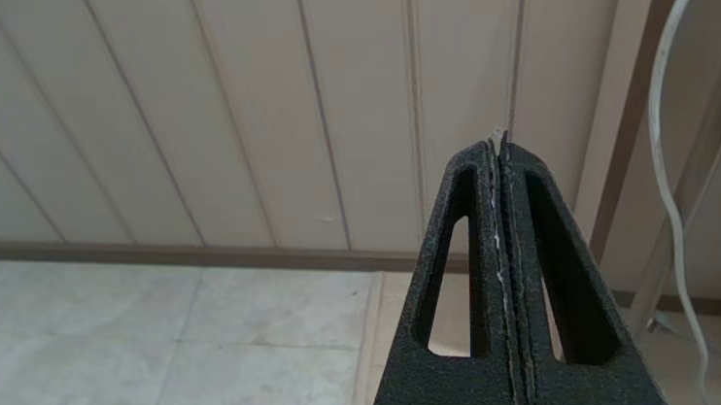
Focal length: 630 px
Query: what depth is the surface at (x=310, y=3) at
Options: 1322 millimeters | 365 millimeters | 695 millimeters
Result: 695 millimeters
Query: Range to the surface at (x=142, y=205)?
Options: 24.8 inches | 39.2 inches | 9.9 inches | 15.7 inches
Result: 39.2 inches
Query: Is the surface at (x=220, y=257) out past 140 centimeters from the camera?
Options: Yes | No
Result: No
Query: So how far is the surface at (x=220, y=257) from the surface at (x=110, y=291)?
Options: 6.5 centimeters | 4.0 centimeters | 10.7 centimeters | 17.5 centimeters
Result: 17.5 centimeters
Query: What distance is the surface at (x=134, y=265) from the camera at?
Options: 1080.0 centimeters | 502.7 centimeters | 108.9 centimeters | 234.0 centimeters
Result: 108.9 centimeters
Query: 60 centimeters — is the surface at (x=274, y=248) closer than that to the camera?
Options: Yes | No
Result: No
